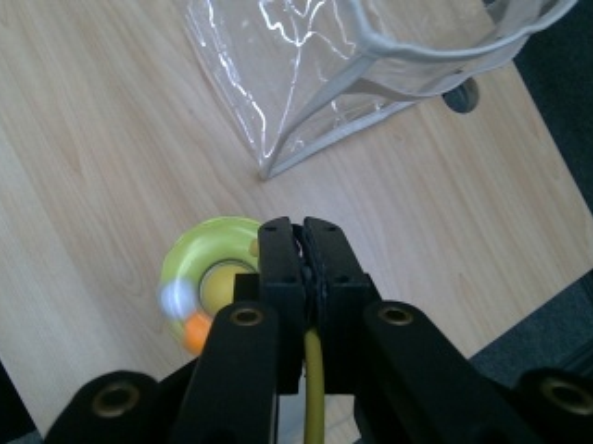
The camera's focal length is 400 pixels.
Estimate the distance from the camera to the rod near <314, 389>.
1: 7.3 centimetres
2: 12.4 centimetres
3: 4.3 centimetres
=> 1: 7.3 centimetres
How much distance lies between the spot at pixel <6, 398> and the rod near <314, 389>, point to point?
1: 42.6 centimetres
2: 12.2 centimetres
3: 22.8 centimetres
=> 1: 42.6 centimetres
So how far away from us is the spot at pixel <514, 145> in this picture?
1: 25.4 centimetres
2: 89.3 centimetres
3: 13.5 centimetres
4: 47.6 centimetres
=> 4: 47.6 centimetres
